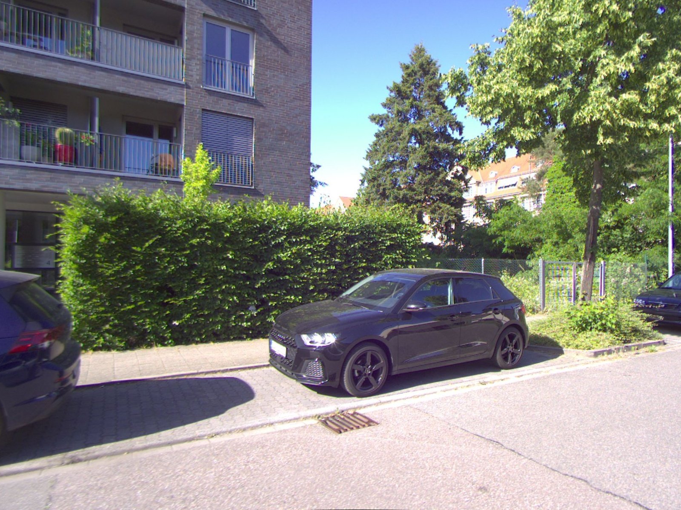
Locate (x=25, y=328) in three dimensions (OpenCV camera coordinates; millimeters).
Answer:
(-2539, 570, 3504)

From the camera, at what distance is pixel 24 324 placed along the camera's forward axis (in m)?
3.46

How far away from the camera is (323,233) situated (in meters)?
8.70

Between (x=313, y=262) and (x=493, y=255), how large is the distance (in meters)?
16.4

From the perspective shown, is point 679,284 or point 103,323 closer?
point 103,323

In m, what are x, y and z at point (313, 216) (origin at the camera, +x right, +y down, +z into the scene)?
(-0.57, -0.78, 8.79)

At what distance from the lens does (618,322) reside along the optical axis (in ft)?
25.5

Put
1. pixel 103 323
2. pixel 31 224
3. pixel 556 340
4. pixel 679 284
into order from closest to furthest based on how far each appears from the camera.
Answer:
pixel 103 323 → pixel 556 340 → pixel 679 284 → pixel 31 224

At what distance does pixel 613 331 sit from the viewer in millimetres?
7654

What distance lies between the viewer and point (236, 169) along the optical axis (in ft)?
46.2

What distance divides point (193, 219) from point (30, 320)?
4114 millimetres

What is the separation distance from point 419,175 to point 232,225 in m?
29.7

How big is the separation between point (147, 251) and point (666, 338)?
33.3 feet

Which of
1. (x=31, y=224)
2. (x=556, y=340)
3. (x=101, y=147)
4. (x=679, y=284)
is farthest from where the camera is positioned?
(x=31, y=224)

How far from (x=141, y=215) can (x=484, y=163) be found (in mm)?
6100

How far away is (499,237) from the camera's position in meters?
21.5

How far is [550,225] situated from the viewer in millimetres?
18619

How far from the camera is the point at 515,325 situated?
6349 mm

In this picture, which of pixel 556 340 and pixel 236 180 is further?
pixel 236 180

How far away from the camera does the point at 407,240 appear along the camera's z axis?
9.52 metres

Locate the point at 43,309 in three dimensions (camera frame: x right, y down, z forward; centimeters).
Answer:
(-267, 47, 391)

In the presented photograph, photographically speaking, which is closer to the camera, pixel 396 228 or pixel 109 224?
pixel 109 224

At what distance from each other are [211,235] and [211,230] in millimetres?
79
